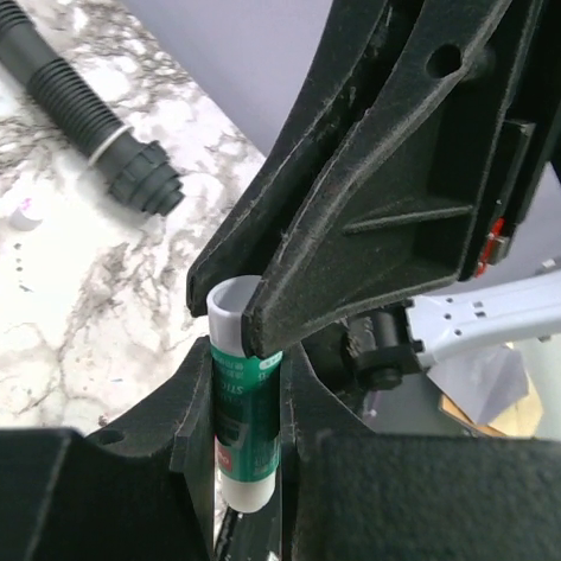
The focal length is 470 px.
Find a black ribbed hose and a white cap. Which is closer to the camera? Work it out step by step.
Black ribbed hose: pixel (146, 184), depth ≈ 42.5 cm
White cap: pixel (27, 216), depth ≈ 36.7 cm
Compare the depths: 36.7 < 42.5
Closer to the camera: white cap
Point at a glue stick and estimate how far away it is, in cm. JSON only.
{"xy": [247, 382], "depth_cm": 11.6}
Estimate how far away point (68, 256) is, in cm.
40.1
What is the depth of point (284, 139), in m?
0.12
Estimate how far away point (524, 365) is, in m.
0.85
